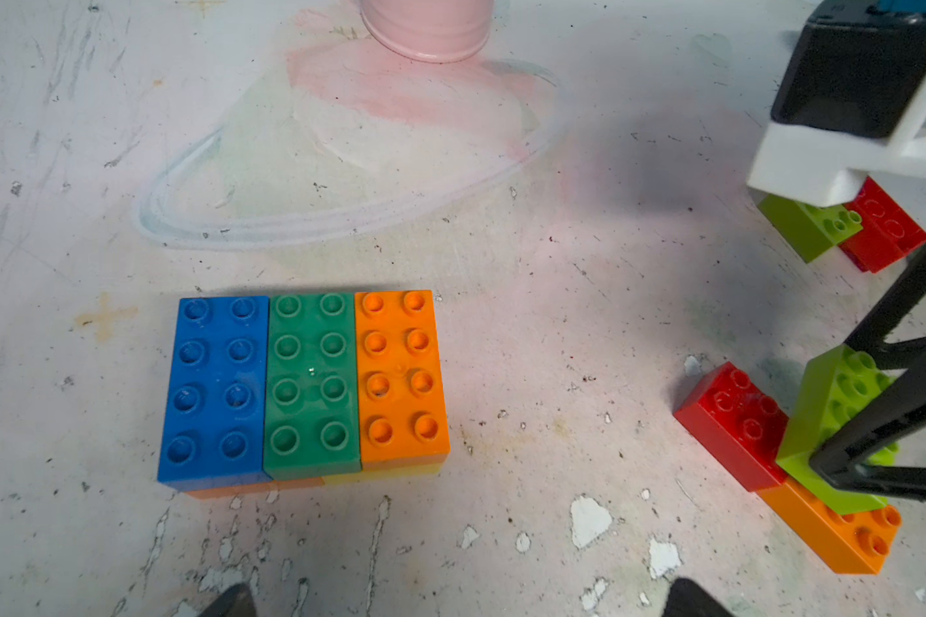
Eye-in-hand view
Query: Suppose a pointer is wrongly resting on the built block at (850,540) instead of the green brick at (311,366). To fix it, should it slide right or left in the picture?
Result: Left.
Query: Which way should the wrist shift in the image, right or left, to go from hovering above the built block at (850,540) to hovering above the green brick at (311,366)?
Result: Left.
